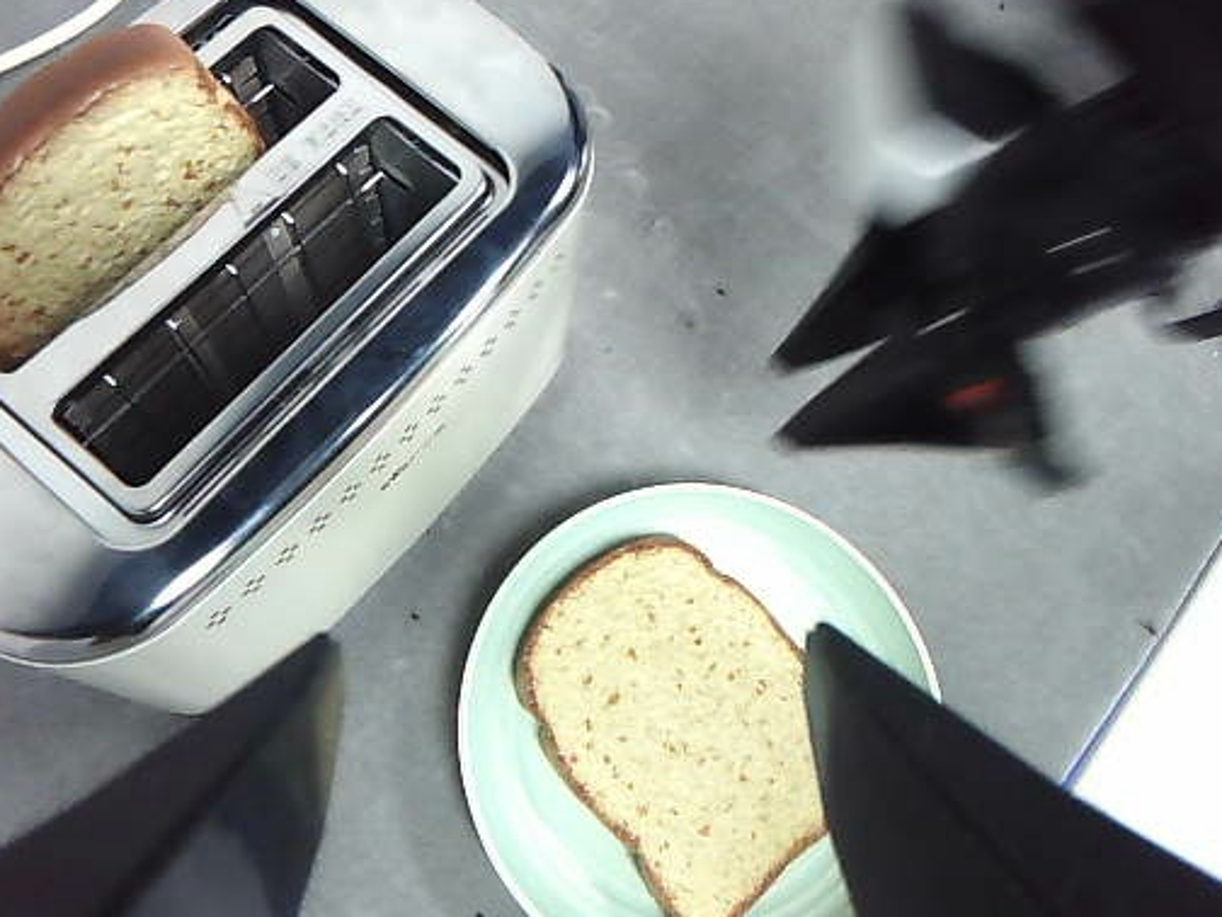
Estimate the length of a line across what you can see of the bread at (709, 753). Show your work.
True size: about 13.4 cm
Opposite edges: (580, 570), (787, 863)
Size in the image = sqrt((787 - 580)^2 + (863 - 570)^2) = 359 px
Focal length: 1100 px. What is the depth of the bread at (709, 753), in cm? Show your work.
Depth = focal length * true size / size in the image = 1100 * 13.4 / 359 = 41.1 cm
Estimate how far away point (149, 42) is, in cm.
32.0
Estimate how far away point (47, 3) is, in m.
0.58
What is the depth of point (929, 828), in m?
0.09
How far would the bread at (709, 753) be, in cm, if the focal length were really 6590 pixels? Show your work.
Depth = focal length * true size / size in the image = 6590 * 13.4 / 359 = 246.0 cm
